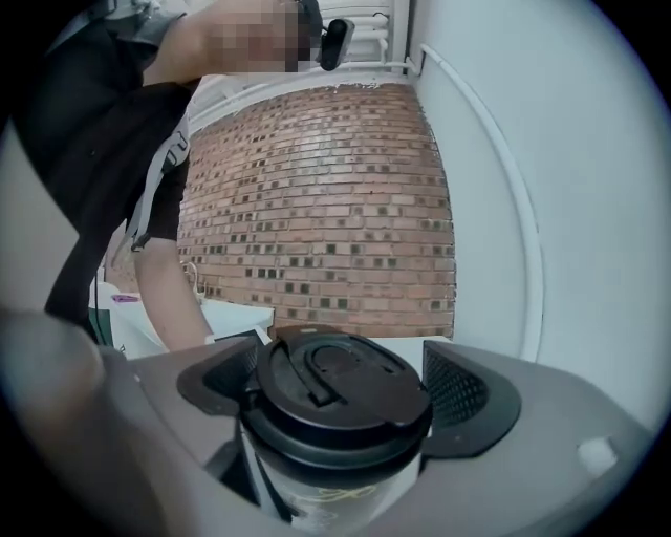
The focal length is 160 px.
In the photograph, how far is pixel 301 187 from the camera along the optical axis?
0.749m

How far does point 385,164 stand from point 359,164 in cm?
13.2

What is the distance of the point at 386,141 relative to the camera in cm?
71.5

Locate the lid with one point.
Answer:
(337,394)

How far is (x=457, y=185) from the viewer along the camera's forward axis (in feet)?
1.842

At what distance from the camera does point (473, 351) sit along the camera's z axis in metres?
0.061

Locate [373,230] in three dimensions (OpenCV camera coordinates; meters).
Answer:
(0.150, -0.155, 0.682)

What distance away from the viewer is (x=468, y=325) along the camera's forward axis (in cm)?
49.7

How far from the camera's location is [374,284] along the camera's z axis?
66.1 cm

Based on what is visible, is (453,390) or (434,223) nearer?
(453,390)

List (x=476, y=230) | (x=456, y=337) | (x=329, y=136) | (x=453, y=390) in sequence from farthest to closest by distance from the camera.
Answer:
(x=329, y=136) → (x=456, y=337) → (x=476, y=230) → (x=453, y=390)

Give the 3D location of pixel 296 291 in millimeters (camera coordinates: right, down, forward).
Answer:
(-198, 118, 703)

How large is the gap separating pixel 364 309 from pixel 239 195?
933 millimetres

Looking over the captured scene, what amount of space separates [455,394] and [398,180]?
822mm

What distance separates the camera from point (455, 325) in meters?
0.583

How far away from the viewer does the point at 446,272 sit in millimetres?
625

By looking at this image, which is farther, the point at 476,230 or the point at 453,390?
the point at 476,230

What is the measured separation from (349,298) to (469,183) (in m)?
0.689
